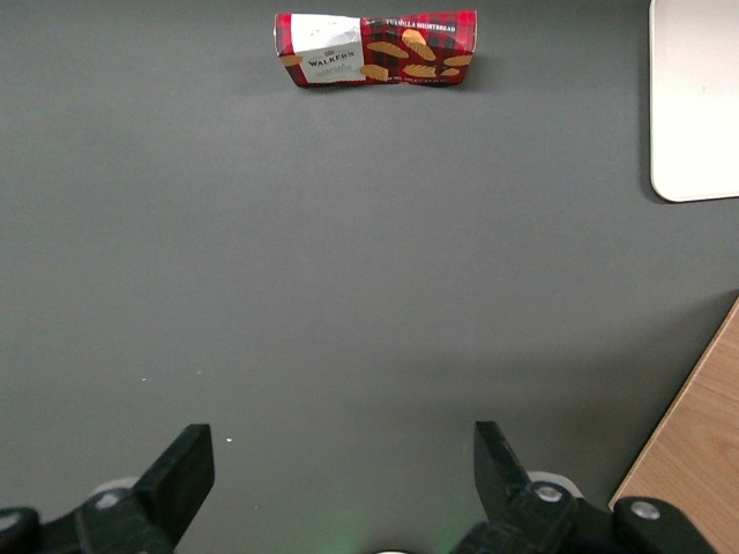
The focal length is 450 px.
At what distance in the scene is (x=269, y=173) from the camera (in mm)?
560

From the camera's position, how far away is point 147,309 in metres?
0.597

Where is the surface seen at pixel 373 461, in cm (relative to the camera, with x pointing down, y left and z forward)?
(25.1, -0.1, 63.0)

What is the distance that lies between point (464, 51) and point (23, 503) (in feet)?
2.769

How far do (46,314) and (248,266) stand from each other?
11.40 inches

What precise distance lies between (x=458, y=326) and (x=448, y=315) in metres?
0.020

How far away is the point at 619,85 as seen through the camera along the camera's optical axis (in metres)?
0.532

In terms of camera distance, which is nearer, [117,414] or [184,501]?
[184,501]

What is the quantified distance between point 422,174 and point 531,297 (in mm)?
212

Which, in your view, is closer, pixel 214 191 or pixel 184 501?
pixel 184 501

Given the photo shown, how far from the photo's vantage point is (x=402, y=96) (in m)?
0.543

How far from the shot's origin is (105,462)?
639mm

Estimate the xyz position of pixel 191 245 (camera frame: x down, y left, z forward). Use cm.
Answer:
(-4.9, 23.5, 57.8)

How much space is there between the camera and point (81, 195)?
0.571 meters

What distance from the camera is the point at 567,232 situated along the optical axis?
56.3 centimetres

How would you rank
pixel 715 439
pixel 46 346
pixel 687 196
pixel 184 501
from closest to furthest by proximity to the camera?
pixel 184 501 → pixel 715 439 → pixel 687 196 → pixel 46 346

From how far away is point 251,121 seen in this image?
0.550 meters
